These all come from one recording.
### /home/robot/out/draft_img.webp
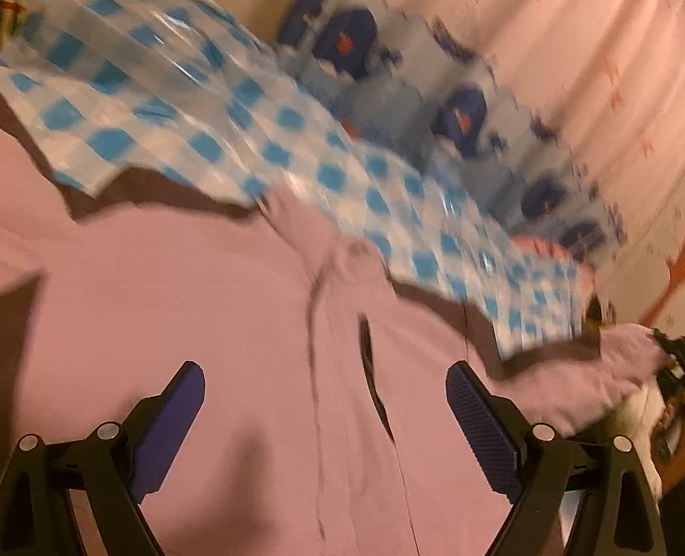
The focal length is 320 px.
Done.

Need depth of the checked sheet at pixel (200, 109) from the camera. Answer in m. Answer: 0.429 m
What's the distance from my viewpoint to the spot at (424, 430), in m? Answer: 0.264 m
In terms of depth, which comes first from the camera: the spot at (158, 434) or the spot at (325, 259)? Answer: the spot at (158, 434)
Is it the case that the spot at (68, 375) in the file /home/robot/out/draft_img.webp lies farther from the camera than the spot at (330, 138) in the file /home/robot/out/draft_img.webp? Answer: nope
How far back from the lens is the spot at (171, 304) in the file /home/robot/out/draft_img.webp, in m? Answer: 0.209 m
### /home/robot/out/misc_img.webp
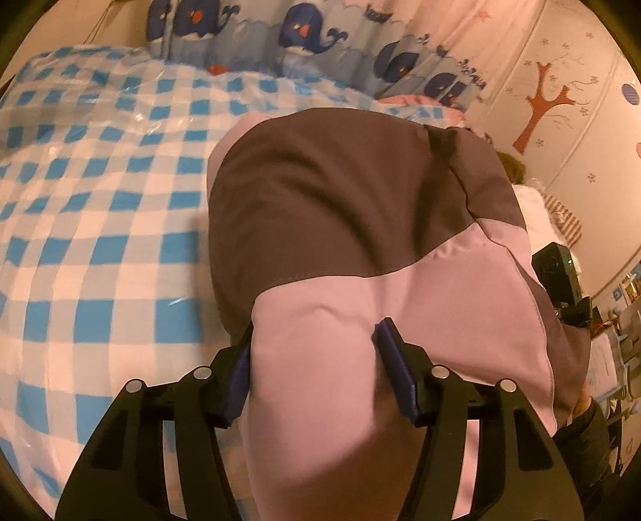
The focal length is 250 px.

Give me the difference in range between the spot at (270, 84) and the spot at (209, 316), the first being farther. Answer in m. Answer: 0.339 m
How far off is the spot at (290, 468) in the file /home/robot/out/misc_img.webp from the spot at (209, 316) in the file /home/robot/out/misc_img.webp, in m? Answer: 0.218 m
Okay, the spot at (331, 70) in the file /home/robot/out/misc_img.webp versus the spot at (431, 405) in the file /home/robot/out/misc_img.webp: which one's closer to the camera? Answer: the spot at (431, 405) in the file /home/robot/out/misc_img.webp
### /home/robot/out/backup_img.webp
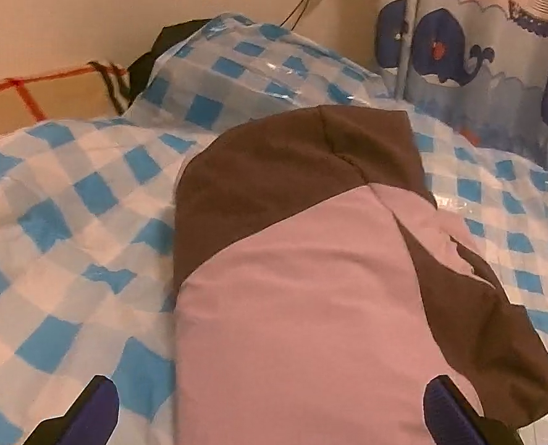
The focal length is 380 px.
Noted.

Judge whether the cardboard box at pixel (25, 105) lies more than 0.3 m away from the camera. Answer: yep
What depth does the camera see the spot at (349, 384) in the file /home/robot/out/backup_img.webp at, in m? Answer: 0.192 m
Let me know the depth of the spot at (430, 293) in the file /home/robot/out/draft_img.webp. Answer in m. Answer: 0.442 m
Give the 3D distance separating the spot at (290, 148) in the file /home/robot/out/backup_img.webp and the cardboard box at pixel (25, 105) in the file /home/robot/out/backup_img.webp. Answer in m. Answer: 0.458 m
